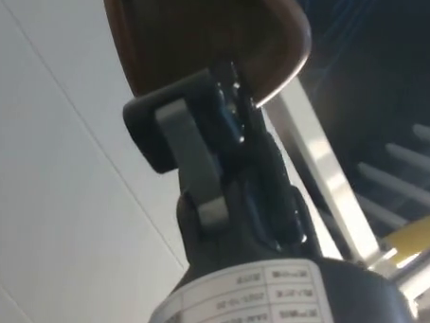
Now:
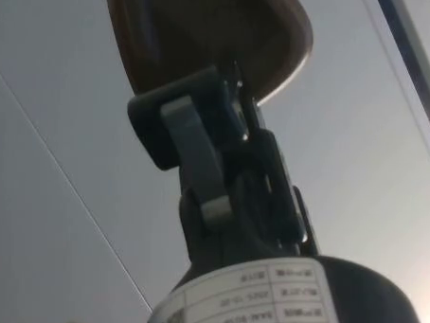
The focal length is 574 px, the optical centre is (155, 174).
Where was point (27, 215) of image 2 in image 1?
out of view
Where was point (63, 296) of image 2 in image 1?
out of view
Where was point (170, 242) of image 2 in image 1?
[45, 251]
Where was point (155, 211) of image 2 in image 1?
[26, 222]
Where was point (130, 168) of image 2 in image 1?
out of view
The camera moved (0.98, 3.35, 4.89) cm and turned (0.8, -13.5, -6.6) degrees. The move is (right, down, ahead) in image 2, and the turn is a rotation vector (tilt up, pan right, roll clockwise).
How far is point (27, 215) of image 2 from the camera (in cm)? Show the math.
In image 1: out of view, so can't triangulate
Depth ≈ 150.2 cm
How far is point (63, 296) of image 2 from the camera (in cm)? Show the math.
In image 1: out of view, so can't triangulate
Depth ≈ 159.5 cm
